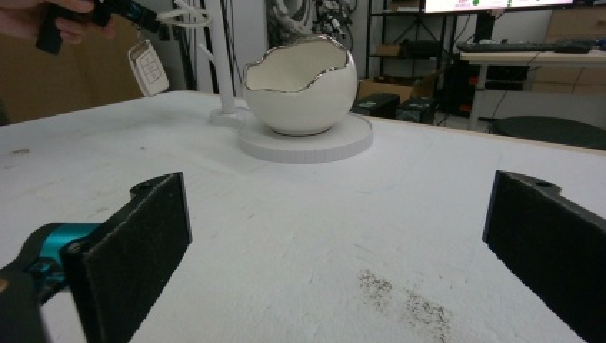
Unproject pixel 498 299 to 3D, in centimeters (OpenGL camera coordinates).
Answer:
(10.2, -6.7, -16.1)

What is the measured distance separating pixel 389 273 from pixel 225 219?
4.96 inches

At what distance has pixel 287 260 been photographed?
19.4 cm

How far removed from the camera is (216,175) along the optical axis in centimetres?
30.9

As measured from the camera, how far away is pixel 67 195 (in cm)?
28.3

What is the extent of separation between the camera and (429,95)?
250.6 cm

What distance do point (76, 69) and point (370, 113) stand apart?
54.75 inches

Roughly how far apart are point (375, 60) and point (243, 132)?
9.522 feet

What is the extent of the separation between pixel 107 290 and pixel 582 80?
6.492ft

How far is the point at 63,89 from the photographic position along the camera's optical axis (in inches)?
53.24

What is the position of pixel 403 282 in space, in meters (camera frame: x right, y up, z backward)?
(0.057, -0.063, -0.174)

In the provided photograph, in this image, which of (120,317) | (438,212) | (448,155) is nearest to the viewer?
(120,317)

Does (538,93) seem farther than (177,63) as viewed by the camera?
No

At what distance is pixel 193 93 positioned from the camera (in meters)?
0.693

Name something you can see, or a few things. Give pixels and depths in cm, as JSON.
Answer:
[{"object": "fob", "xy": [147, 67], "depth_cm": 39.1}]

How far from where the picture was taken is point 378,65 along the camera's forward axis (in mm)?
2993

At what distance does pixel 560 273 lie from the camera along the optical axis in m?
0.061

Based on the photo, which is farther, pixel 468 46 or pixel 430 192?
pixel 468 46
